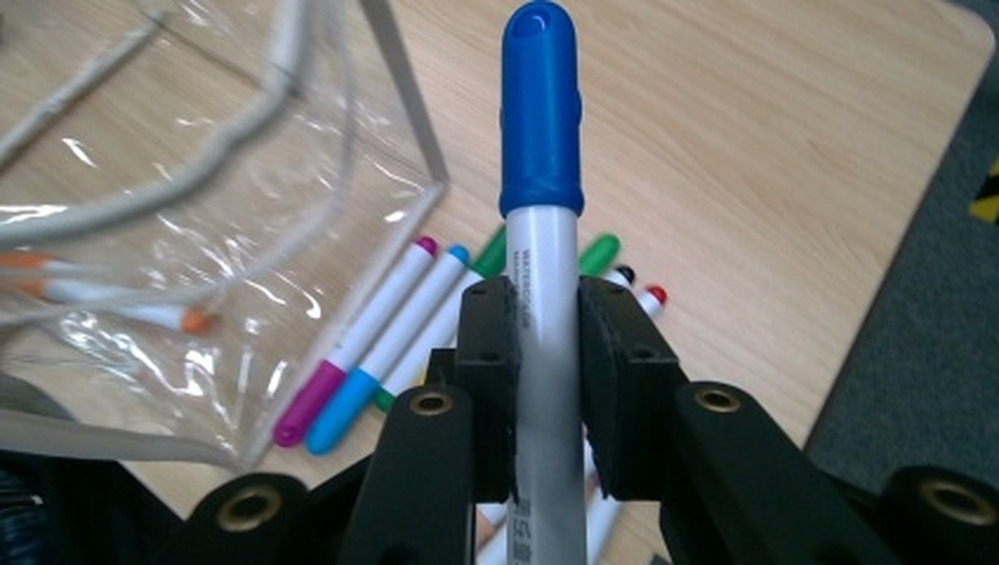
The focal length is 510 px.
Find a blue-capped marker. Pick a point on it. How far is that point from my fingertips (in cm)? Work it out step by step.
Where the fingertips would meet: pixel (539, 312), depth ≈ 11.2 cm
Blue-capped marker: pixel (342, 410), depth ≈ 26.0 cm
Ahead = object depth - fingertip depth = 26.0 - 11.2 = 14.8 cm
Right of the fingertips ≈ -8.8 cm
Down from the fingertips ≈ 5.9 cm
Distance = √(ahead² + right² + down²) = √(14.8² + (-8.8)² + 5.9²) = 18.2 cm
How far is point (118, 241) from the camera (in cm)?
29.9
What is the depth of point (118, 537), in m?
0.31
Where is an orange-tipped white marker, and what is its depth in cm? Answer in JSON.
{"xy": [175, 316], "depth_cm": 28.5}
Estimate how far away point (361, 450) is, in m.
0.27
